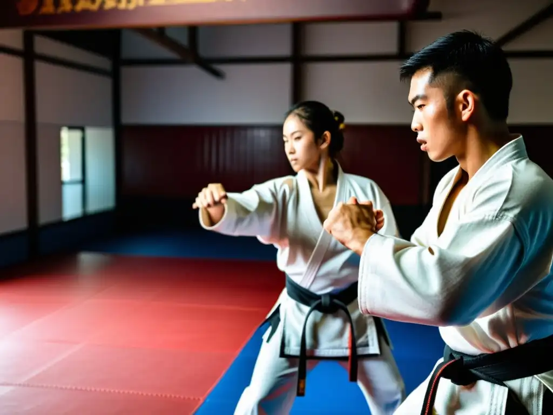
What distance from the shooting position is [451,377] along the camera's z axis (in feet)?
3.84

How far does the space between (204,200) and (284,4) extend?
166 cm

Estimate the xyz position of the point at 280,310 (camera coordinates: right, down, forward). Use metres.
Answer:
(0.01, 0.41, 2.14)

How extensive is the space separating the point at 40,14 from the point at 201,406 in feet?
8.21

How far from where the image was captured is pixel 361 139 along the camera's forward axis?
28.3 ft

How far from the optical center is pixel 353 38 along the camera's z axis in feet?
27.8

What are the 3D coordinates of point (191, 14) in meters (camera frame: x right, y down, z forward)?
(-0.49, -1.11, 3.11)

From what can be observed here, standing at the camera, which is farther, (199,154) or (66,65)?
(199,154)

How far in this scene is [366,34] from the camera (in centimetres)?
841

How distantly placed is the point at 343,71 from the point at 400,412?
25.3ft

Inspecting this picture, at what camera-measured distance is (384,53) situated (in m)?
8.39

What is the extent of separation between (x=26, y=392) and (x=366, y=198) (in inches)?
84.5

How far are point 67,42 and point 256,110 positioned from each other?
9.80 ft

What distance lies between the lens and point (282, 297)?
7.22ft

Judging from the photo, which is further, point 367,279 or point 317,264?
point 317,264

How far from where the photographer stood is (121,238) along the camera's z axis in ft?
26.6

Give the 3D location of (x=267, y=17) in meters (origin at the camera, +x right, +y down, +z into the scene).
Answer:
(-0.05, -1.07, 3.04)

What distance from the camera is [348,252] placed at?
78.8 inches

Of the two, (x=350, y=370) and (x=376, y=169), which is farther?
(x=376, y=169)

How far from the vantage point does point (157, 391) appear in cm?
295

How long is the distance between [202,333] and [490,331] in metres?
3.11

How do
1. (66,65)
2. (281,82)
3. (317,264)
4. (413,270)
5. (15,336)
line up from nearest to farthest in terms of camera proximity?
(413,270), (317,264), (15,336), (66,65), (281,82)

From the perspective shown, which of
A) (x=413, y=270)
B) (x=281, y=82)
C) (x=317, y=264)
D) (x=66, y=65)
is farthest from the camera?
(x=281, y=82)
